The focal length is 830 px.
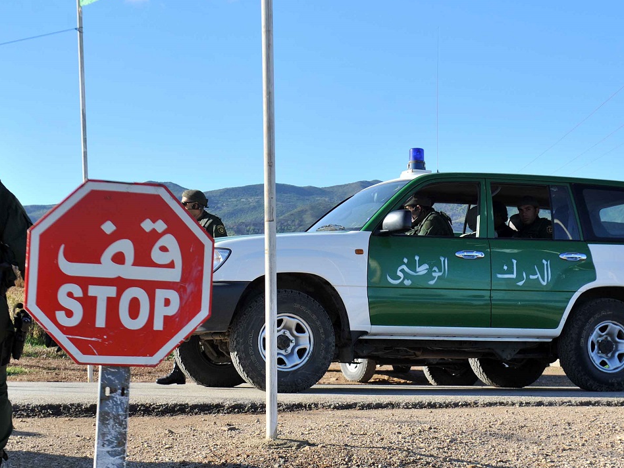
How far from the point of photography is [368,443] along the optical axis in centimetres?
531

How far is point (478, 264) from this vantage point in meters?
7.81

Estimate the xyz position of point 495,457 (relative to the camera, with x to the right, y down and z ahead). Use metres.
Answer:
(1.16, 1.40, 5.24)

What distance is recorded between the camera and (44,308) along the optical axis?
293 centimetres

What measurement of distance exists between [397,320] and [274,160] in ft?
9.03

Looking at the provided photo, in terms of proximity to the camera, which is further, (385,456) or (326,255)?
(326,255)

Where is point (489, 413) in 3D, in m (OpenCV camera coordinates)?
(1.41, 1.43, 6.62)

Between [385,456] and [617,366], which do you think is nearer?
[385,456]

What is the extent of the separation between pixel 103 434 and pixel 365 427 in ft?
9.86

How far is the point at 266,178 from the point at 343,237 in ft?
7.34

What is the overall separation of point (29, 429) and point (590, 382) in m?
5.40

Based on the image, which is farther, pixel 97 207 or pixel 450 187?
pixel 450 187

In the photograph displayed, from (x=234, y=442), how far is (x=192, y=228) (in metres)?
2.62

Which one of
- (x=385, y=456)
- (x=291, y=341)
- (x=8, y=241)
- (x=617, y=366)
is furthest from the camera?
(x=617, y=366)

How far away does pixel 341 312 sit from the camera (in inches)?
292

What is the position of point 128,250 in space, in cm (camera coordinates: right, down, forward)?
(-68, 6, 304)

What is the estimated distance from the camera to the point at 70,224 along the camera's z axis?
2.99 metres

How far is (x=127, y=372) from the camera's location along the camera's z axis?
122 inches

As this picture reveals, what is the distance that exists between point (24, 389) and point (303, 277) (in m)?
3.10

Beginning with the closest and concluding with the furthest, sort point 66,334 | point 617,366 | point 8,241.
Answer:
1. point 66,334
2. point 8,241
3. point 617,366

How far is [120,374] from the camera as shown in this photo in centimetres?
308

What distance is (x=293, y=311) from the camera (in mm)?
7031

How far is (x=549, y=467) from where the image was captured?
5.11 metres
